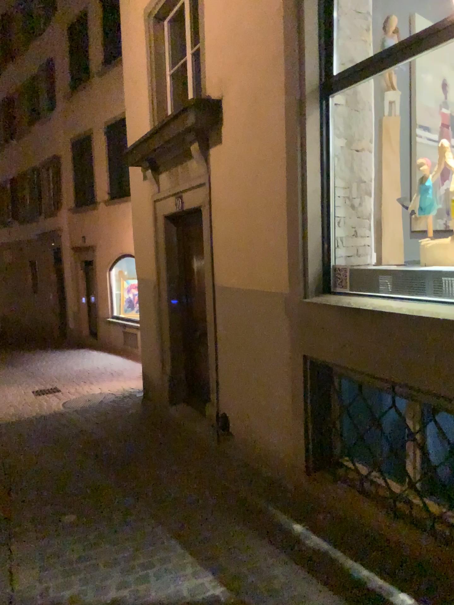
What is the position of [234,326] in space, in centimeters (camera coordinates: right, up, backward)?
(7, -26, -437)

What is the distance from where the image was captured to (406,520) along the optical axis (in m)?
2.81

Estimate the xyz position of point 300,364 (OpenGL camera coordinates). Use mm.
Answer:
(508, -465, -3443)

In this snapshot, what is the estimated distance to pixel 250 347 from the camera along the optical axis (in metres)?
4.12

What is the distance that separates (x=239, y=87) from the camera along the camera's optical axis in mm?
3953

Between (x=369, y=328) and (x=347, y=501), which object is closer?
(x=369, y=328)

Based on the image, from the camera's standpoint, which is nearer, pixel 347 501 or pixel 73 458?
pixel 347 501

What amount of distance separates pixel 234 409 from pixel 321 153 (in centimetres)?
237

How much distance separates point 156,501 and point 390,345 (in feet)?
6.59

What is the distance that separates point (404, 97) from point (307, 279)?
4.59ft

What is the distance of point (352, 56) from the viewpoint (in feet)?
12.1

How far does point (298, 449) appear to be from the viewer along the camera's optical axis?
3.56 metres

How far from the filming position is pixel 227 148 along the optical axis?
13.8 feet

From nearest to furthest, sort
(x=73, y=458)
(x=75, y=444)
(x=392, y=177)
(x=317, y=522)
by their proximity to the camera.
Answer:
(x=317, y=522)
(x=392, y=177)
(x=73, y=458)
(x=75, y=444)

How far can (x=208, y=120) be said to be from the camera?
4242mm

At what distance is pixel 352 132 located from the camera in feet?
11.8

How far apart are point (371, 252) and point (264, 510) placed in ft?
6.21

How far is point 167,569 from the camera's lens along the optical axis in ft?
8.83

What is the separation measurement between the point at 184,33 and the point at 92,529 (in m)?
4.47

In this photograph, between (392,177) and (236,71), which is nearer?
(392,177)

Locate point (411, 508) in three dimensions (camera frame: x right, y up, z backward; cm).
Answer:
(105, -120, -284)

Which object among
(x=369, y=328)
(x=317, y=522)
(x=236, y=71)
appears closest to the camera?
(x=369, y=328)

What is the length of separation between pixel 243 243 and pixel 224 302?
2.20 ft
